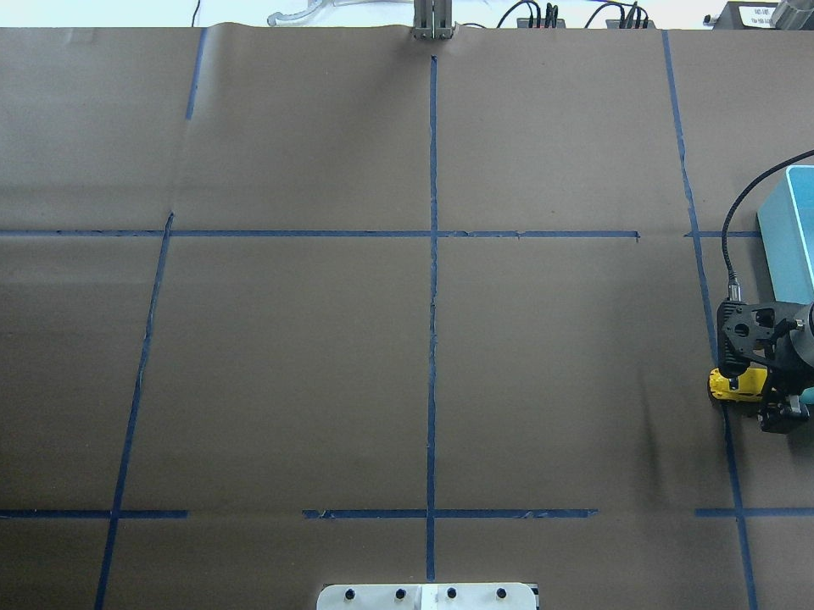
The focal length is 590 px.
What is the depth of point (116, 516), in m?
0.751
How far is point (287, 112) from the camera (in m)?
0.975
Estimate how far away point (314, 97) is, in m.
0.984
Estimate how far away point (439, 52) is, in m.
1.020
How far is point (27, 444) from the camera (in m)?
0.781
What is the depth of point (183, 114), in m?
0.972
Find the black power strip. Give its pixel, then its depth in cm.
(551, 18), 112.6 cm
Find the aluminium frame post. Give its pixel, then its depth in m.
(432, 19), 0.993 m
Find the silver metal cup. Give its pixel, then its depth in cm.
(787, 14), 107.7 cm
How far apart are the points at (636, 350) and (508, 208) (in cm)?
28.4
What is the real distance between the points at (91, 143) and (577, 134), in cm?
78.0
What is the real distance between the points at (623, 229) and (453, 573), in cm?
54.4
